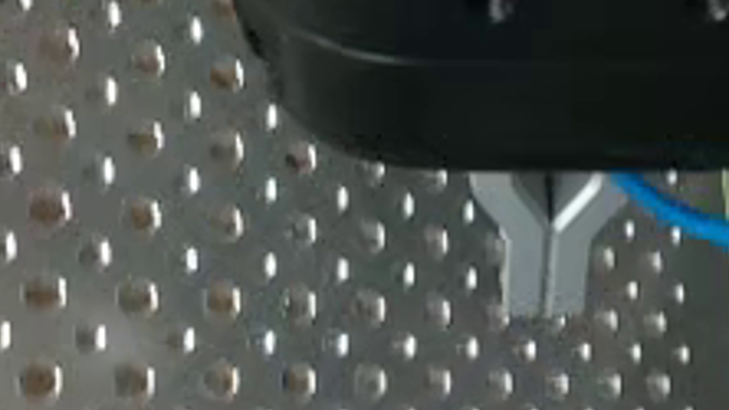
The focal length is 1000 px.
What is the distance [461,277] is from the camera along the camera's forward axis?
0.928 ft

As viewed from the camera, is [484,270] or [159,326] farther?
[484,270]

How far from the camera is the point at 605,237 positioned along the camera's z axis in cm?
30.6

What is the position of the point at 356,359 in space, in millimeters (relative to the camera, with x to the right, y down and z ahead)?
(-2, 41, 262)

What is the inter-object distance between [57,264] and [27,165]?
2.3cm

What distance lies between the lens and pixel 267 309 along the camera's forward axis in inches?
10.04

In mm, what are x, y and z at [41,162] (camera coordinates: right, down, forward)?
(-74, -10, 239)

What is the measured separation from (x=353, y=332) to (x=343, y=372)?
0.011 metres

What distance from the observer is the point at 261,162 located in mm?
262

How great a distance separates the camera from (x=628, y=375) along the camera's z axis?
0.299 metres

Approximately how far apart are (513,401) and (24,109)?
0.486ft

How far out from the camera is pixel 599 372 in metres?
0.295

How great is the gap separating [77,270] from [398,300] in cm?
8.3

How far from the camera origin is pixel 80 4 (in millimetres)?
251

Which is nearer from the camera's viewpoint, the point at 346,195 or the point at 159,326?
the point at 159,326

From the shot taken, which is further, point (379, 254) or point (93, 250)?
point (379, 254)

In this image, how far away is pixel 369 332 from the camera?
265 millimetres

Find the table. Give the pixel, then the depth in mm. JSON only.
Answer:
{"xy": [11, 313], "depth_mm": 230}
